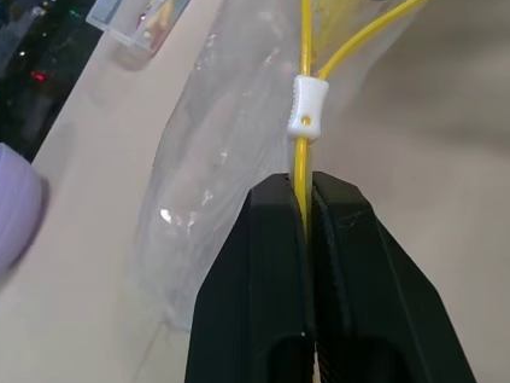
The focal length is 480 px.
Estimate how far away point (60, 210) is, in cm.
40.4
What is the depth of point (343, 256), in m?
0.07
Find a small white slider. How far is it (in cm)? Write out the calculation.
Position in the image: (312, 90)
Edges: (302, 137), (312, 77)
Size in the image = √((312 − 302)² + (137 − 77)²) = 61 px
Actual size ≈ 1.2 cm
Depth = focal length × actual size ÷ size in the image = 480 × 1.2 ÷ 61 = 9.4 cm
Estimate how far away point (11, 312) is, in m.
0.38
